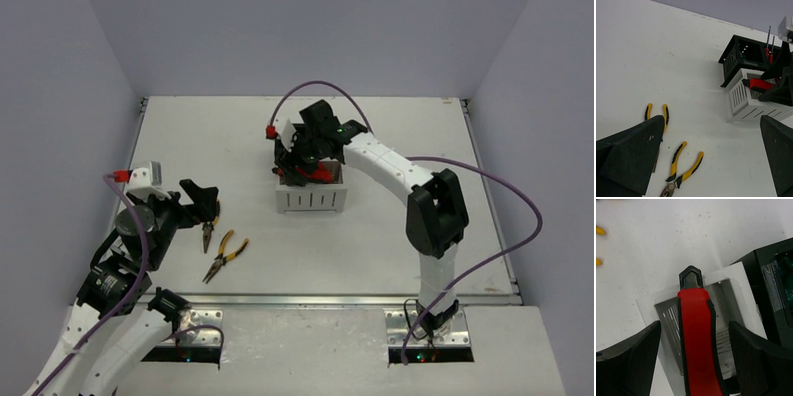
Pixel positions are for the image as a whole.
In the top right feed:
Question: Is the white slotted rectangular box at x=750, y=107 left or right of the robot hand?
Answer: Right.

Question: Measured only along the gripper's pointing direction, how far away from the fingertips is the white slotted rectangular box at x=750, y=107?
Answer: 14.8 centimeters.

